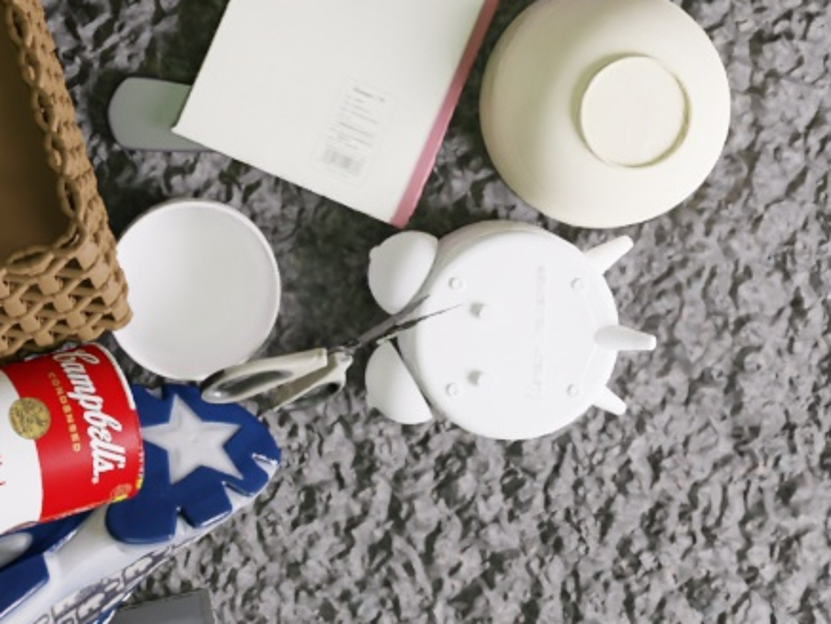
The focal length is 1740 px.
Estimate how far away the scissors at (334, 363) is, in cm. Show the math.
Edge pixels: (200, 395), (480, 304)
Actual size parallel to the image plane ≈ 16.8 cm
Size in the image = √((480 - 200)² + (395 - 304)²) = 294 px
Depth = focal length · actual size / size in the image = 1740 · 16.8 / 294 = 99.4 cm
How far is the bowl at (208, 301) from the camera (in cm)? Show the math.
Edge pixels: (196, 199), (196, 381)
Actual size parallel to the image plane ≈ 10.8 cm
Size in the image = 381 - 199 = 182 px
Depth = focal length · actual size / size in the image = 1740 · 10.8 / 182 = 103.3 cm
